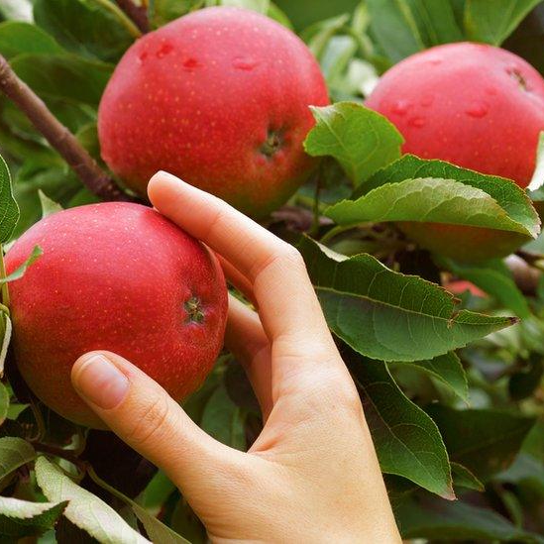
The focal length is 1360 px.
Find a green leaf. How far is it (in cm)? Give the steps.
Position in the image: (389, 308)
Opposite edges: (296, 245), (506, 326)
Apparent span = sqrt((506 - 296)^2 + (326 - 245)^2) = 225 px
Actual span: about 7.8 cm
Depth = focal length * actual span / apparent span = 1360 * 7.8 / 225 = 47.1 cm
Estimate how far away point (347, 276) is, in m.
0.483
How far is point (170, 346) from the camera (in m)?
0.437
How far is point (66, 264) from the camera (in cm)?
43.5
